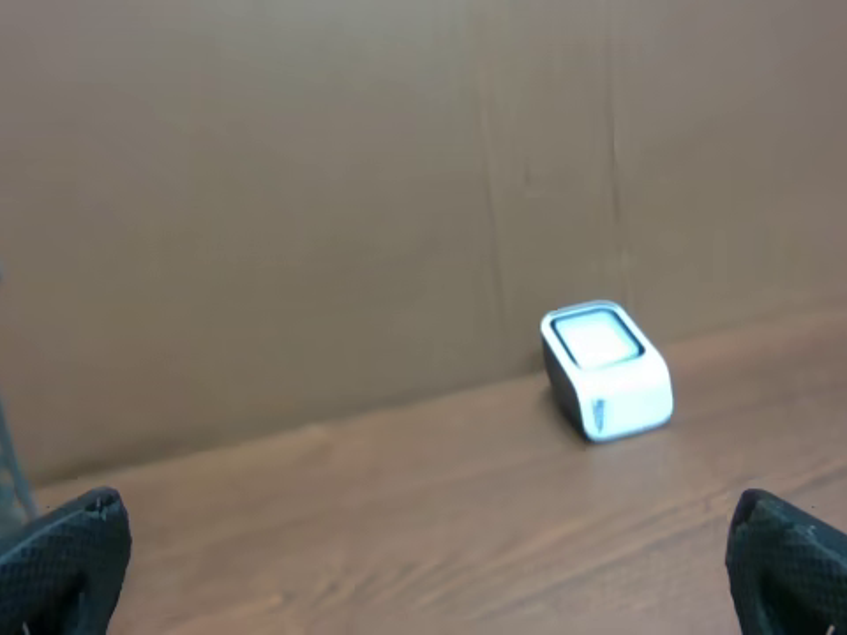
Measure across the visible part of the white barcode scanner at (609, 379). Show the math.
Physical size ≈ 14.0 cm
Edges: (589, 303), (624, 434)
Size in the image = √((624 - 589)² + (434 - 303)²) = 136 px
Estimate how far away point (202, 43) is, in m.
0.55
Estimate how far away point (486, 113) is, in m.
0.60
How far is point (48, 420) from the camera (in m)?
0.65
